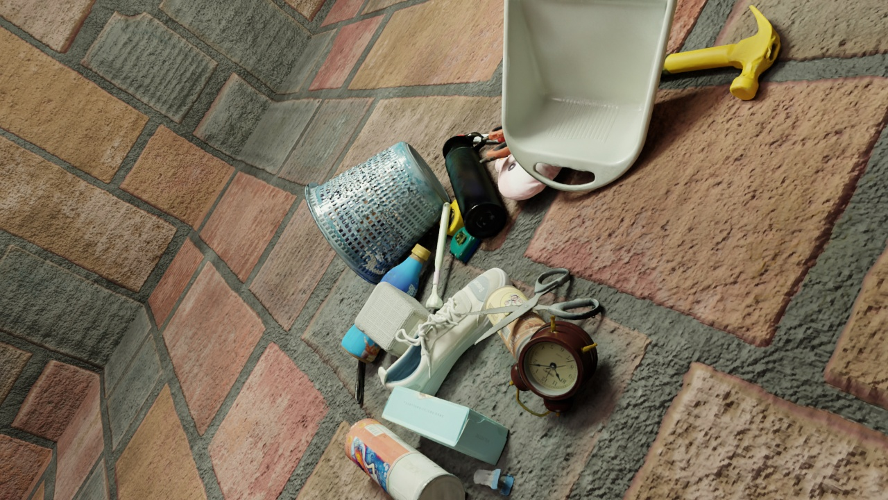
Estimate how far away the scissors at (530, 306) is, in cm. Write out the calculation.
Edges: (477, 338), (600, 310)
Actual size parallel to the image plane ~ 15.9 cm
Apparent size = sqrt((600 - 477)**2 + (338 - 310)**2) = 126 px
Focal length ~ 640 px
Distance = focal length * actual size / apparent size = 640 * 15.9 / 126 = 80.8 cm
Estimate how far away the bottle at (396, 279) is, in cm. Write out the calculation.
Edges: (424, 248), (353, 357)
Actual size parallel to the image plane ~ 22.3 cm
Apparent size = sqrt((424 - 353)**2 + (357 - 248)**2) = 130 px
Distance = focal length * actual size / apparent size = 640 * 22.3 / 130 = 109.8 cm
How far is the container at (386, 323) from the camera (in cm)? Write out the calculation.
Edges: (365, 302), (414, 334)
Actual size parallel to the image plane ~ 9.2 cm
Apparent size = sqrt((414 - 365)**2 + (334 - 302)**2) = 59 px
Distance = focal length * actual size / apparent size = 640 * 9.2 / 59 = 99.8 cm
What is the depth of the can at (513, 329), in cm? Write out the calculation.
Edges: (492, 293), (529, 340)
Actual size parallel to the image plane ~ 7.8 cm
Apparent size = sqrt((529 - 492)**2 + (340 - 293)**2) = 60 px
Distance = focal length * actual size / apparent size = 640 * 7.8 / 60 = 83.2 cm
